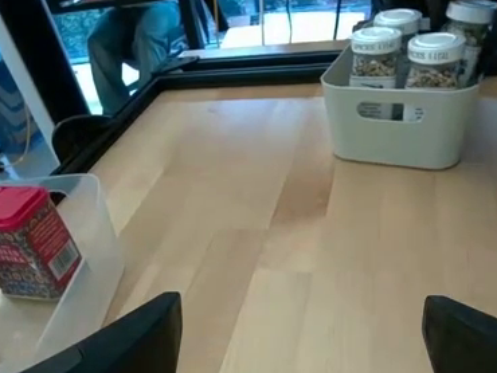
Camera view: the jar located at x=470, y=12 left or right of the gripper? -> Should be right.
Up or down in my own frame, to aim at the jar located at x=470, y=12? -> The answer is up.
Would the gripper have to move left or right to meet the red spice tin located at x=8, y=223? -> Easy: left.
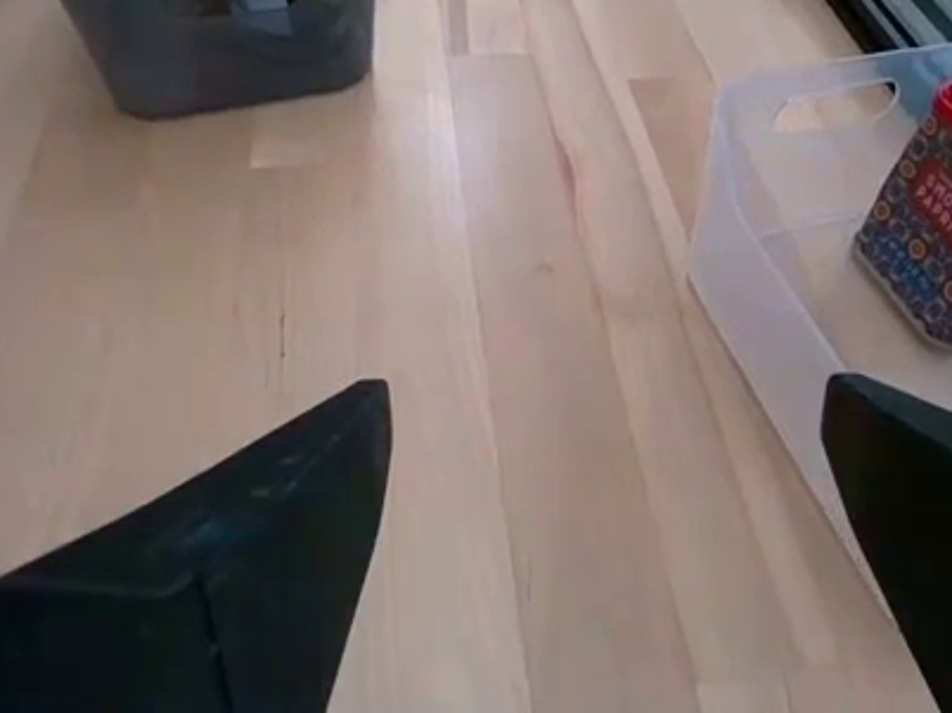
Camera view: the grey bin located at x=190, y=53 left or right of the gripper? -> Should be left.
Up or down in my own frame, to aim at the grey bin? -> The answer is up.
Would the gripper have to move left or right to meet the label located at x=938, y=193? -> Easy: right.
